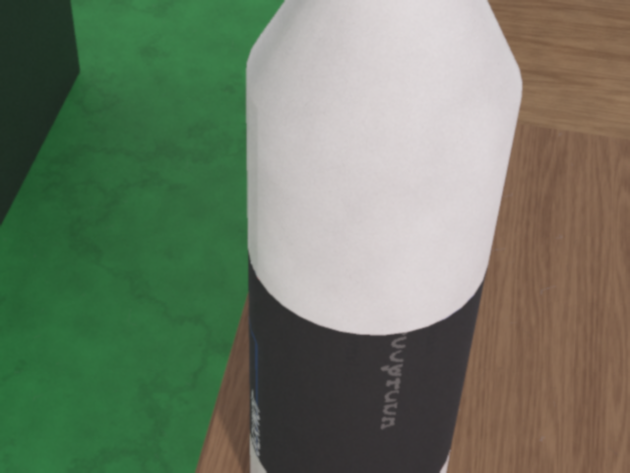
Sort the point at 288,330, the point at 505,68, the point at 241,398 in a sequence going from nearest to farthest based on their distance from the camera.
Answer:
the point at 505,68, the point at 288,330, the point at 241,398

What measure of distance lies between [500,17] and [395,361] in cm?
116.5

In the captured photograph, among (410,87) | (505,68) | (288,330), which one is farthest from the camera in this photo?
(288,330)

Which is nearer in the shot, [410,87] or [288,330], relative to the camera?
[410,87]

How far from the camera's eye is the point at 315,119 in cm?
35.4

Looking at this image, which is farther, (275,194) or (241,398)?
(241,398)

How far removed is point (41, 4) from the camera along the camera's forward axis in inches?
74.79

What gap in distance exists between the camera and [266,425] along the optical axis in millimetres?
480

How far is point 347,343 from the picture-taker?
16.28 inches

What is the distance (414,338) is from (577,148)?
33.4 centimetres

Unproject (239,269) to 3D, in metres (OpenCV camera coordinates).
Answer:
(-0.115, 0.050, 1.829)

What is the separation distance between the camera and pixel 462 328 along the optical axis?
0.432 meters

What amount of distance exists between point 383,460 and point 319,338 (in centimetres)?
7.6

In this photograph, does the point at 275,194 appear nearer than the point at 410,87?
No

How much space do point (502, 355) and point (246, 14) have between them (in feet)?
5.786

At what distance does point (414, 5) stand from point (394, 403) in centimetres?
16.1

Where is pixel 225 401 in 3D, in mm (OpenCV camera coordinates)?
(-43, 79, 577)

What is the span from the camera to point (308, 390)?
17.33 inches

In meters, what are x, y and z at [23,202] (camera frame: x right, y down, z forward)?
(-0.465, -0.054, 1.913)

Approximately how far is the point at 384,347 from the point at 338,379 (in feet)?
0.083

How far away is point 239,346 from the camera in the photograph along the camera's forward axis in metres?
0.601

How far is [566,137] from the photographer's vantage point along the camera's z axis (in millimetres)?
720

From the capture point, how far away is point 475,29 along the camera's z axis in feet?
1.158
